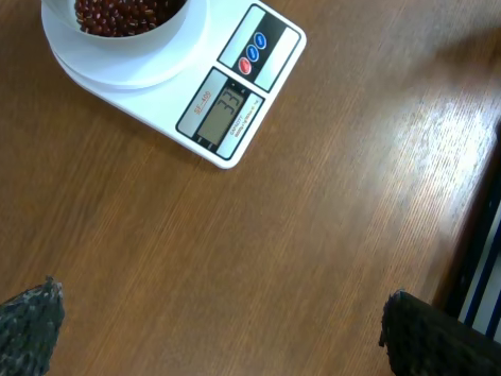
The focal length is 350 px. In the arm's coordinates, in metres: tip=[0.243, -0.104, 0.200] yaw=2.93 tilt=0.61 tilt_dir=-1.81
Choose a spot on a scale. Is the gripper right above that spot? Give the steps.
Scale: pixel (196, 82)
Going straight down, the gripper lands at: (223, 261)
Gap right in the image: about -0.025 m
Gap up in the image: about 0.156 m
Image right, in the arm's axes = (cos(yaw), sin(yaw)) = (cos(2.93), sin(2.93)) = (-0.978, 0.210)
Image up, in the arm's axes = (-sin(yaw), cos(yaw)) = (-0.210, -0.978)
Move = gap right * image right + gap up * image up = -0.025 * (-0.978, 0.210) + 0.156 * (-0.210, -0.978) = (-0.008, -0.158) m
Goal = tip + move = (0.243, -0.104) + (-0.008, -0.158) = (0.235, -0.262) m
Length of the move = sqrt((-0.008)^2 + (-0.158)^2) = 0.158 m
Lined up (within 0.02 m)? 0.158 >= 0.02, so no
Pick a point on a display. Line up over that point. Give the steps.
Display: pixel (226, 105)
Going straight down, the gripper lands at: (223, 261)
Gap right in the image: about 0.001 m
Gap up in the image: about 0.137 m
Image right, in the arm's axes = (cos(yaw), sin(yaw)) = (cos(2.93), sin(2.93)) = (-0.978, 0.210)
Image up, in the arm's axes = (-sin(yaw), cos(yaw)) = (-0.210, -0.978)
Move = gap right * image right + gap up * image up = 0.001 * (-0.978, 0.210) + 0.137 * (-0.210, -0.978) = (-0.030, -0.134) m
Goal = tip + move = (0.243, -0.104) + (-0.030, -0.134) = (0.213, -0.238) m
Length of the move = sqrt((-0.030)^2 + (-0.134)^2) = 0.137 m
Lined up already (within 0.02 m)? 0.137 >= 0.02, so no
